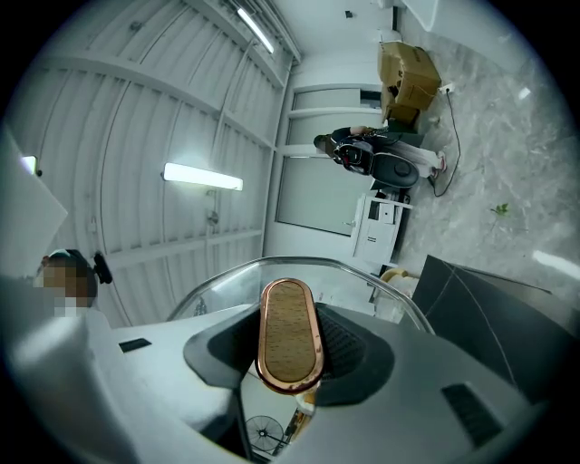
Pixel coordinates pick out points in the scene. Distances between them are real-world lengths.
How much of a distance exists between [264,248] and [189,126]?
9.402ft

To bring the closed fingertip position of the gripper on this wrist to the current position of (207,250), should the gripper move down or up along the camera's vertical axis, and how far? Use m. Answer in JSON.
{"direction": "down", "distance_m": 0.160}

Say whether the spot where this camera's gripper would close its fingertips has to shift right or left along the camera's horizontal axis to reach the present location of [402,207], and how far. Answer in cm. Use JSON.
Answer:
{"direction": "right", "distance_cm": 171.3}

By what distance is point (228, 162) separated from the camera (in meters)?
2.056

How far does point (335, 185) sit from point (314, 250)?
1452mm

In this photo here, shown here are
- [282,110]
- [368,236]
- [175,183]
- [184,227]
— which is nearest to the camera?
[175,183]

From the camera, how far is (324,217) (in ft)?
9.188

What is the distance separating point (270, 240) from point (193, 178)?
2249 mm

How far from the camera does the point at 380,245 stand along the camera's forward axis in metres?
1.895

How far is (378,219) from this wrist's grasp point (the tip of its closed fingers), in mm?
2237

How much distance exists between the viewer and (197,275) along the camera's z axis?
1927 mm

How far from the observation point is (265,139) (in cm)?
240.8

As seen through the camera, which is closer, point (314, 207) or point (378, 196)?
point (378, 196)

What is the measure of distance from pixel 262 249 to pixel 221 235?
48.03 inches

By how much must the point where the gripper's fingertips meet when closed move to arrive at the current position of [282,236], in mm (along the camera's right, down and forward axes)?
(-189, -81, 3077)

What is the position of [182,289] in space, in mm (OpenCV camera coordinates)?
(-1652, 798, 1689)

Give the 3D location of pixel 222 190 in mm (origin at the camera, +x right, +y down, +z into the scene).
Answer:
(-1154, -789, 2102)

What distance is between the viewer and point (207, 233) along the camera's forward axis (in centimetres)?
182.4

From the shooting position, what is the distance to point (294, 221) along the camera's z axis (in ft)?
10.154

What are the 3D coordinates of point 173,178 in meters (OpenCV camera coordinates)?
(-1.202, -0.610, 1.080)

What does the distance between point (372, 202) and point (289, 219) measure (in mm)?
1788

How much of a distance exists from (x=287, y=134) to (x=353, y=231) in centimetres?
271.7

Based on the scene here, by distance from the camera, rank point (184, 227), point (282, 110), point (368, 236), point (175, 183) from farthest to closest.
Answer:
point (282, 110), point (368, 236), point (184, 227), point (175, 183)

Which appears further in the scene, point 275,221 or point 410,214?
point 275,221

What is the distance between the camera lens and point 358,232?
6.575 feet

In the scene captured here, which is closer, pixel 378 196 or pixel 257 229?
pixel 378 196

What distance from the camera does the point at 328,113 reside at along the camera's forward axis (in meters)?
2.350
